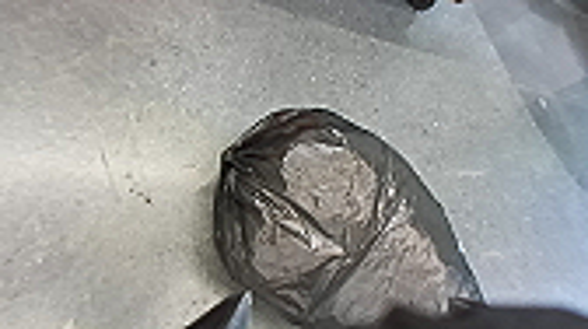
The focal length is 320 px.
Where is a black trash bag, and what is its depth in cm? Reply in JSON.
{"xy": [334, 243], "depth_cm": 36.3}
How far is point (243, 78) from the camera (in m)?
0.624
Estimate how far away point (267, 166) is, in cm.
36.5
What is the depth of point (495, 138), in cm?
100.6
